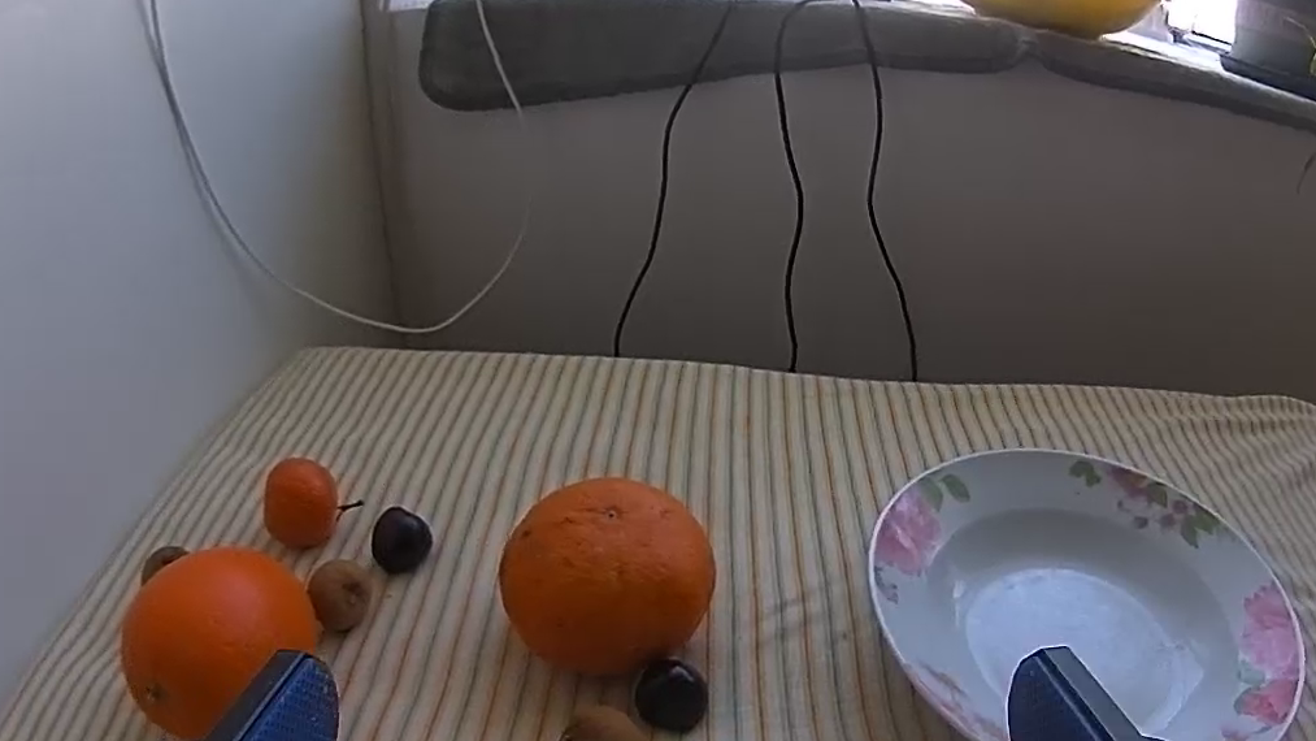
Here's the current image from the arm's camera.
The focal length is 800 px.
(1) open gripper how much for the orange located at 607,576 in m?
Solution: 0.071m.
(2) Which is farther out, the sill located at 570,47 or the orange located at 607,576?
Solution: The sill.
